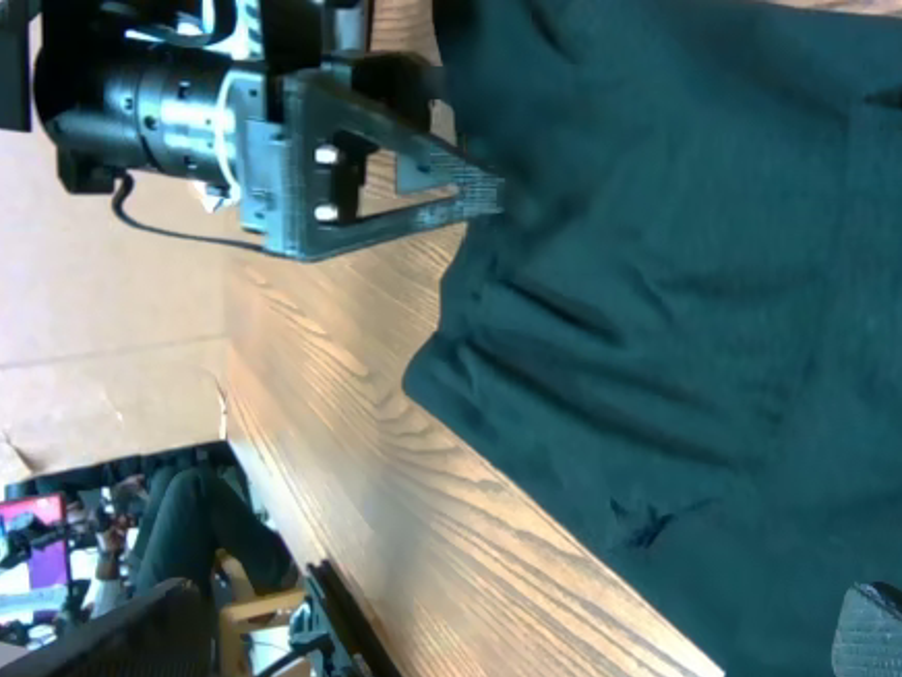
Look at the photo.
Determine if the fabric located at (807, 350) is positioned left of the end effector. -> No
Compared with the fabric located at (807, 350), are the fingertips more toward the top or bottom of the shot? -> Bottom
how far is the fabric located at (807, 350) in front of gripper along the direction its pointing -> About 4.6 inches
